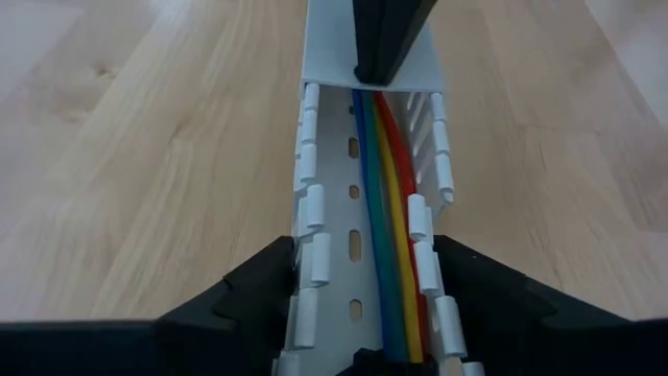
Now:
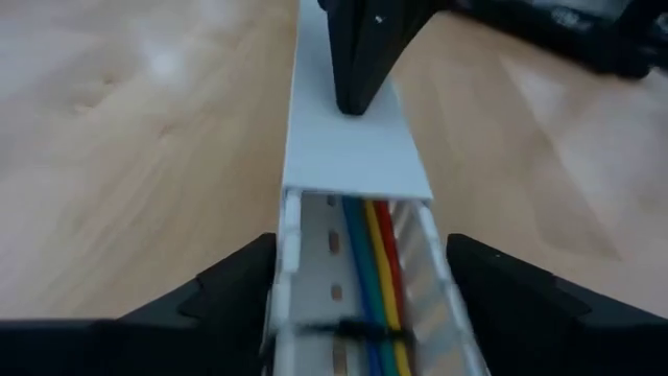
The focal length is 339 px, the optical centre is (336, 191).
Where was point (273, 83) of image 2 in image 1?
[293, 39]
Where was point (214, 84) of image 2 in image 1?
[225, 51]
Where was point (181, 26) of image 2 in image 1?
out of view
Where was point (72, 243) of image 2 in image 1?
[108, 285]
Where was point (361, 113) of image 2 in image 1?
moved
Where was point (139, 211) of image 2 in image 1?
[171, 235]
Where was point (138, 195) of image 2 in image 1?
[166, 215]
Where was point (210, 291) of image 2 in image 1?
on the gripper
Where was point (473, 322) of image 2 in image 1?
on the gripper
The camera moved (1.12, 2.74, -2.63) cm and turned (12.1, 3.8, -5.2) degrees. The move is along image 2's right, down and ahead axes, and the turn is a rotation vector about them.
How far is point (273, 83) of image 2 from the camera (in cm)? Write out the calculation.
Match in image 1: (293, 39)
Lens distortion: small
Without the rotation = (293, 39) rotated by (-12.1, -3.8, 5.2) degrees = (284, 114)
Shift in y = 114 - 83 = 31 px
Pixels from centre = 114 - 191 = -77 px
Depth = (focal length * move down - pixels from centre * move ahead) / shift = (339 * 2.74 - (-77) * (-2.63)) / 31 = (928.86 - 202.51) / 31 = 726.35 / 31 = 23.4 cm
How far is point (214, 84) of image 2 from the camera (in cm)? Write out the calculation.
Match in image 1: (225, 51)
Lens distortion: small
Without the rotation = (225, 51) rotated by (-12.1, -3.8, 5.2) degrees = (217, 117)
Shift in y = 117 - 84 = 33 px
Pixels from centre = 117 - 191 = -74 px
Depth = (focal length * move down - pixels from centre * move ahead) / shift = (339 * 2.74 - (-74) * (-2.63)) / 33 = (928.86 - 194.62) / 33 = 734.24 / 33 = 22.2 cm
